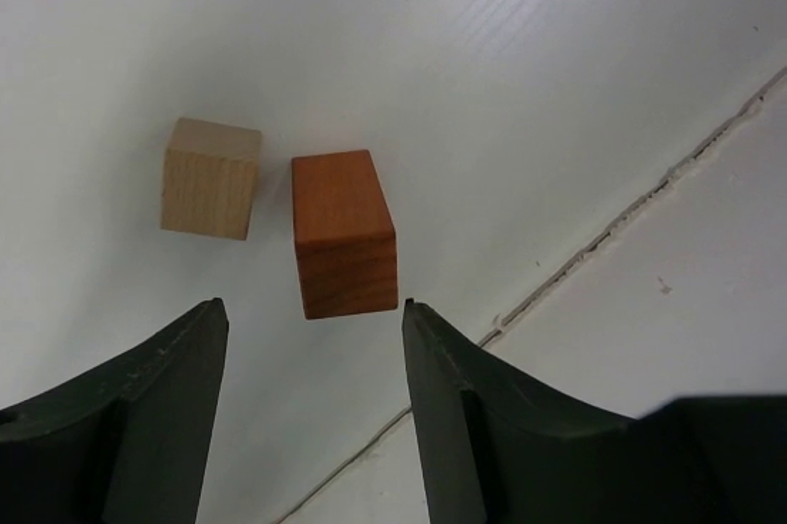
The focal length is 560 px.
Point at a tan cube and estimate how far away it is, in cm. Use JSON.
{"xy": [209, 158], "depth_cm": 17.5}
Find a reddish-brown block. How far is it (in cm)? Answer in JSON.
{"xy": [342, 219], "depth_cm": 16.6}
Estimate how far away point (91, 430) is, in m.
0.069
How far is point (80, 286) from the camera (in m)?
0.231
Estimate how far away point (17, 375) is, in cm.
25.5
